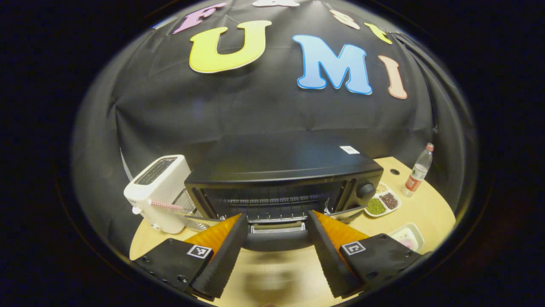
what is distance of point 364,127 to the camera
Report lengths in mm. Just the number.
498
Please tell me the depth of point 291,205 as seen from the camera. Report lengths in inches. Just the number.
13.0
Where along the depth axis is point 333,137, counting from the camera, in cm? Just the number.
33.4
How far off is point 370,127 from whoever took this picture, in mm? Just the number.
499
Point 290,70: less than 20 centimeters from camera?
No
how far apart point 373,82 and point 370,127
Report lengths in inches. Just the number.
9.8
